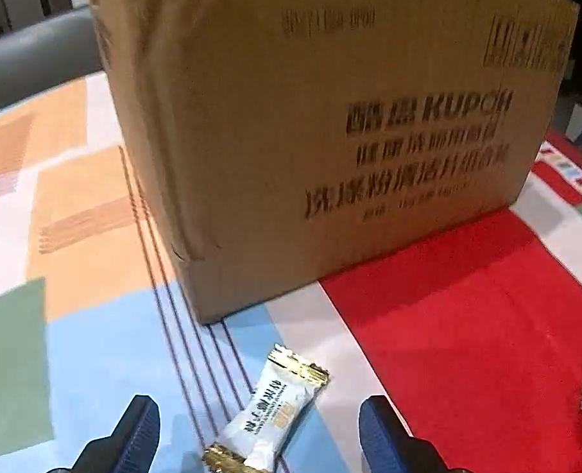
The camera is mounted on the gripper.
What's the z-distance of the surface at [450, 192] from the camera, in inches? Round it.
around 8 in
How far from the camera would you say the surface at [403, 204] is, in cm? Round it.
around 18 cm
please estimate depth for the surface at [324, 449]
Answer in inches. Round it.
around 5 in
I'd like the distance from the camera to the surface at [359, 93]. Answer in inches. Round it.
around 5 in
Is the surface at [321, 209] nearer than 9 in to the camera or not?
yes
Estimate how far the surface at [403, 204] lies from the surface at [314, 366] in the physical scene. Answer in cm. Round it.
around 9 cm
